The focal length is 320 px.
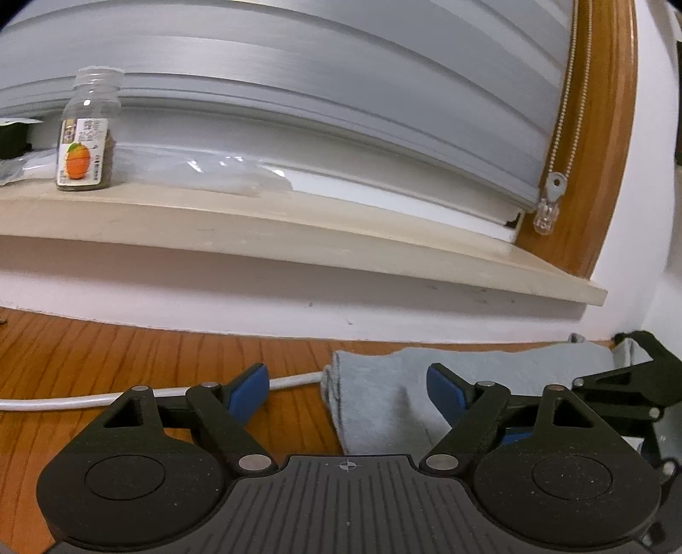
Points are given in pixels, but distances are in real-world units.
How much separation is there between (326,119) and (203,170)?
11.7cm

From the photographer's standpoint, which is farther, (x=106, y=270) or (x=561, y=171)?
(x=561, y=171)

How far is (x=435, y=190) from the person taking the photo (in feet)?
1.164

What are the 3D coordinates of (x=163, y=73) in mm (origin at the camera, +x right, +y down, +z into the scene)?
(-157, -182, 190)

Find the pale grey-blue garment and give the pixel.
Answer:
(383, 396)

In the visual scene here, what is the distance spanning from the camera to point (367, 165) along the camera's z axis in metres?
0.311

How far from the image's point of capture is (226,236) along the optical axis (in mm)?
181

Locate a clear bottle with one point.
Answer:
(85, 136)

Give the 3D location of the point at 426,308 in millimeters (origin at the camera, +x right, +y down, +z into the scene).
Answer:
(77, 21, 307)

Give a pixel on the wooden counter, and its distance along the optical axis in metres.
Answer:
(127, 353), 0.188 metres

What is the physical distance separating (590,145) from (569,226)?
0.122 m

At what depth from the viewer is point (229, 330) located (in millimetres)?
250

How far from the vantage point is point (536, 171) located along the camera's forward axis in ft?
1.182

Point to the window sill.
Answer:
[298,238]

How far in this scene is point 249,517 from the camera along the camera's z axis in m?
0.042

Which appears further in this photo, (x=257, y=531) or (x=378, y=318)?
(x=378, y=318)

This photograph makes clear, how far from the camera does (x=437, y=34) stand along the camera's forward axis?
23.4cm

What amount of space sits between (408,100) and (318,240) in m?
0.183

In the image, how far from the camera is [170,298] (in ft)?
0.731

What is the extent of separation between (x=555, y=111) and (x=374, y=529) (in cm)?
49.1

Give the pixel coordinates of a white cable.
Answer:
(85, 401)

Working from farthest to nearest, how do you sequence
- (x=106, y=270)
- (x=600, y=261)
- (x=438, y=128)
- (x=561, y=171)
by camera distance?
1. (x=600, y=261)
2. (x=561, y=171)
3. (x=438, y=128)
4. (x=106, y=270)
